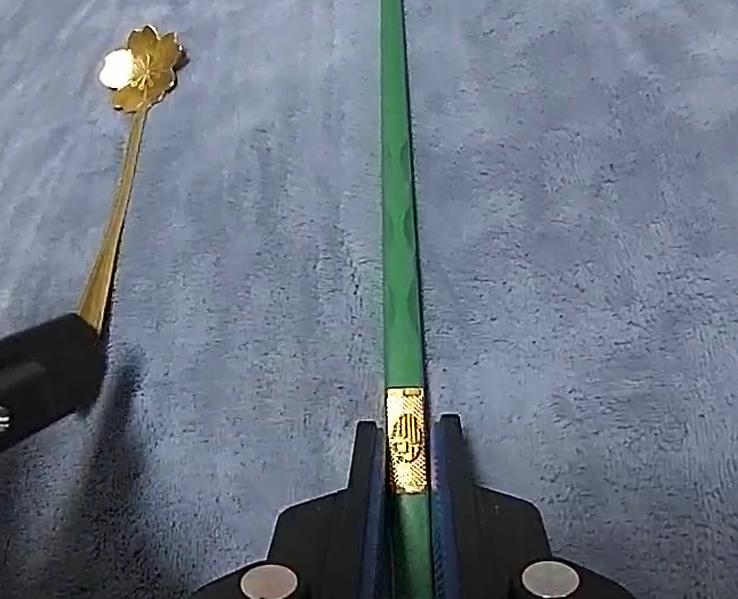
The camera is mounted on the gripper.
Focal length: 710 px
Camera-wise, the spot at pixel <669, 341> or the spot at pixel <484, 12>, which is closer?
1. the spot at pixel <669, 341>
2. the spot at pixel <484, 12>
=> 1
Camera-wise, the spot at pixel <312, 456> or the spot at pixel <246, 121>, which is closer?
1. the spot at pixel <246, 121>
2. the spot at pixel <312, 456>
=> 2
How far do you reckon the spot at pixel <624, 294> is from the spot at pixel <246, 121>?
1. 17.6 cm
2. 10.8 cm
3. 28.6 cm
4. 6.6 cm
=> 2
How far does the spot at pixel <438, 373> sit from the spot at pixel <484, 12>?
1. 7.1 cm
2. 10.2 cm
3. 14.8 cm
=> 2
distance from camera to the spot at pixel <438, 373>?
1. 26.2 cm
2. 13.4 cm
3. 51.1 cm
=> 2
